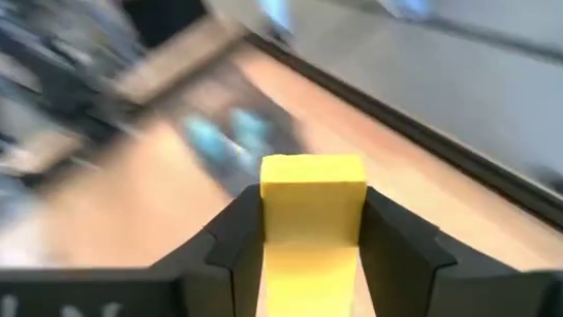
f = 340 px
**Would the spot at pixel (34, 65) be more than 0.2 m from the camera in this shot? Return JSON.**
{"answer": true}

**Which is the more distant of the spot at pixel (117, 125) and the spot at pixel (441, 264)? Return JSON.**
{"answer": "spot at pixel (117, 125)"}

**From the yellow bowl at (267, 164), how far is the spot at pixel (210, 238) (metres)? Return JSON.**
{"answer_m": null}

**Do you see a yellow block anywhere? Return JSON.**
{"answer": true}

